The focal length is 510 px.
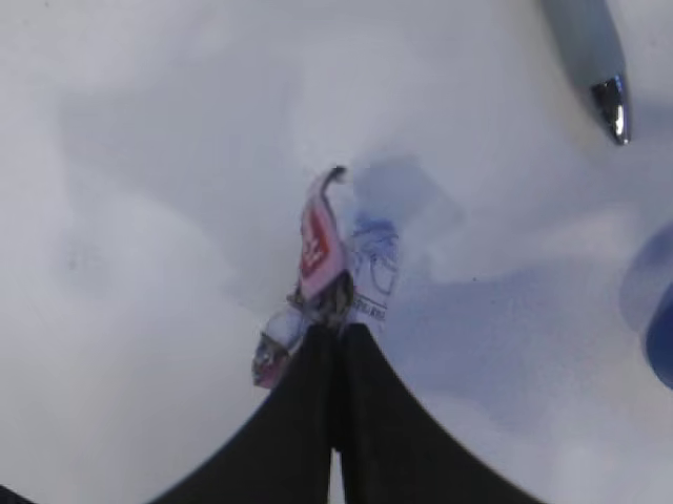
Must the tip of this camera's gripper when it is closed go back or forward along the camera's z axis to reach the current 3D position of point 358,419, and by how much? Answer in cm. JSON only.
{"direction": "back", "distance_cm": 4.1}

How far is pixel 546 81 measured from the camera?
120 millimetres

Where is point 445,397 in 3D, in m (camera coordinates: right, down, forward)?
(0.031, 0.048, 0.151)

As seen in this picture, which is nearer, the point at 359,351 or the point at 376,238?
the point at 359,351

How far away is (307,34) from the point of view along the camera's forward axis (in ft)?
0.391

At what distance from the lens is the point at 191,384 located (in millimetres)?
155

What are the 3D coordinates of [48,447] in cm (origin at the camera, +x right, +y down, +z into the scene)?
(-9.3, 6.9, 16.6)

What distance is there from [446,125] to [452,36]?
20 millimetres

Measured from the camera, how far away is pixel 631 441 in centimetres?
15.2

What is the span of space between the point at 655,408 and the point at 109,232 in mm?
160

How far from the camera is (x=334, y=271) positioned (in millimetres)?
123

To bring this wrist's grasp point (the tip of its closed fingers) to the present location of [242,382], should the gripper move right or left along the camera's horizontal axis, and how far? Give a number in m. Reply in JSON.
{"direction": "left", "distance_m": 0.027}

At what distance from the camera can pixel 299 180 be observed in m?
0.131

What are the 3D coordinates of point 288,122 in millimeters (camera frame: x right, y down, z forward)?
(-12, -27, 126)

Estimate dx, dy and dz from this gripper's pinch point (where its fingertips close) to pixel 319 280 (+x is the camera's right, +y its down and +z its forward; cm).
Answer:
(-0.3, -1.4, 0.3)

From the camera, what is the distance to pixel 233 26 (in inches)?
4.70

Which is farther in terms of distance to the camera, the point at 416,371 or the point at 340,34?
the point at 416,371

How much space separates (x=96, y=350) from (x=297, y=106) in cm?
9.3

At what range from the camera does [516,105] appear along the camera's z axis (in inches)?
4.81

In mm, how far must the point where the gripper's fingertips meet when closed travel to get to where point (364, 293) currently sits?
15

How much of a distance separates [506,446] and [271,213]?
0.325ft

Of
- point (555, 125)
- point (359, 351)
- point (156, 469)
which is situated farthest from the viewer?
point (156, 469)

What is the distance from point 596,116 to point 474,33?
0.112 ft

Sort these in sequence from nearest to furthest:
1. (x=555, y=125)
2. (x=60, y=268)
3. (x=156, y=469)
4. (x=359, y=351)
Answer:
(x=359, y=351), (x=555, y=125), (x=60, y=268), (x=156, y=469)

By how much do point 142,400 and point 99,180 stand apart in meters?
0.069

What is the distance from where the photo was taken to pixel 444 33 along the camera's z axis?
4.63 inches
